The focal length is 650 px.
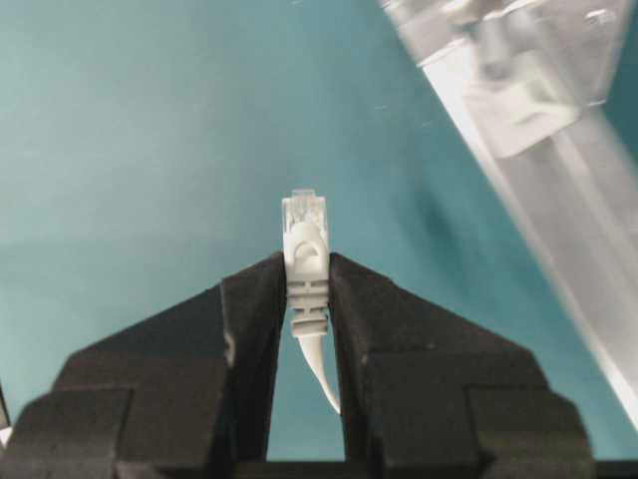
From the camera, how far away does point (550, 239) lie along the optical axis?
0.538 feet

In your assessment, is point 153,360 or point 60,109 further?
point 60,109

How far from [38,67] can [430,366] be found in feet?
0.683

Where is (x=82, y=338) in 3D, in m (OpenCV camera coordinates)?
(-0.085, 0.033, 0.237)

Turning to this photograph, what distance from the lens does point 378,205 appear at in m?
0.205

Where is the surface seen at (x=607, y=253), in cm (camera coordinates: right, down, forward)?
(7.3, 0.1, 16.2)

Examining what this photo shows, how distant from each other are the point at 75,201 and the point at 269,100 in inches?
3.19

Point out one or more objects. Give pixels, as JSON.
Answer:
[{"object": "cable", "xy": [304, 243]}]

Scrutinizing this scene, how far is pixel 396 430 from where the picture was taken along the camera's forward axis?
0.072m

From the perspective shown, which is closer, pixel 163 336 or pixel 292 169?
pixel 163 336

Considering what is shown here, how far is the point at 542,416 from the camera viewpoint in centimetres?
7.3

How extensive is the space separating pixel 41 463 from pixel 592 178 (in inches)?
5.59

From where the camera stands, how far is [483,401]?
2.97 inches

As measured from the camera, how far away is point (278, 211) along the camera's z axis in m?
0.214

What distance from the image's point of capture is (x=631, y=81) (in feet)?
0.602

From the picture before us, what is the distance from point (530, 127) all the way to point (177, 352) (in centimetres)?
11.5

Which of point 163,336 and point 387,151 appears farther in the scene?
point 387,151

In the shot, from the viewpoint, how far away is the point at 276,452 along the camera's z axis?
0.218 meters
